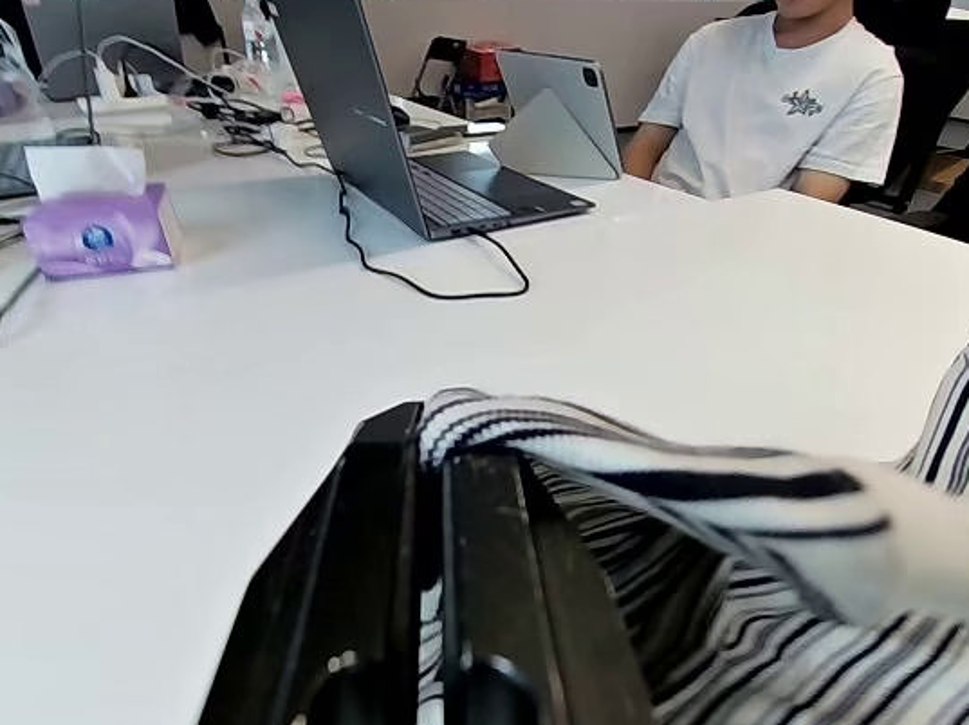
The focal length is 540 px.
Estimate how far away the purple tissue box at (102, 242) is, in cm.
51.2
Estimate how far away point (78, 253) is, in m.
0.53
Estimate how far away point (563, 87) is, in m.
0.80
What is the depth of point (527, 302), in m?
0.54
